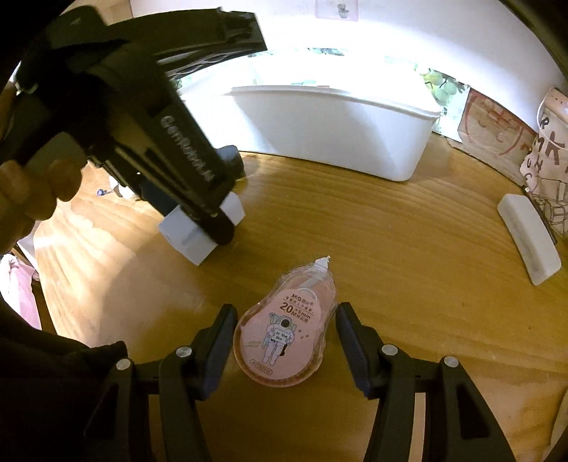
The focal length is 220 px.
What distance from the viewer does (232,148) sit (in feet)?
0.68

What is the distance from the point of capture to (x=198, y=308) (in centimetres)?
14.3

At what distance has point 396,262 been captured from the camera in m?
0.15

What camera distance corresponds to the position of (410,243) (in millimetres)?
157

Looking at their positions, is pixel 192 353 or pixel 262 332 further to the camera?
pixel 262 332

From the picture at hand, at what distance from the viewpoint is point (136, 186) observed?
0.13 m

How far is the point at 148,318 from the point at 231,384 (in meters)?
0.08

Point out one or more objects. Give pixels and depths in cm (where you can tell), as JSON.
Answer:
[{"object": "white bar", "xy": [529, 234]}, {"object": "pink correction tape dispenser", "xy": [285, 337], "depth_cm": 10.2}, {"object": "white storage bin", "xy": [340, 131], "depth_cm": 16.8}]

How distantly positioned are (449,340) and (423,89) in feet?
0.84

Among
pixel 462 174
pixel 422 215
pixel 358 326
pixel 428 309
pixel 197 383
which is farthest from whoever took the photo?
pixel 462 174

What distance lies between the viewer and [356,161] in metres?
0.19

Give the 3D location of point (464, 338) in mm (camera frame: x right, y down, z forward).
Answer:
(129, 64, 110)

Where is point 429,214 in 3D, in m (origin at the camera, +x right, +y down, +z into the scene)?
(0.131, -0.034, 0.171)

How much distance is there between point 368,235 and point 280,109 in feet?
0.45

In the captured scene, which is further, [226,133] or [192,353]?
[226,133]

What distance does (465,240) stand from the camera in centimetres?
15.3

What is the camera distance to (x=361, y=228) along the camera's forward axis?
0.17m

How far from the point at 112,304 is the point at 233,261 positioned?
0.416 ft
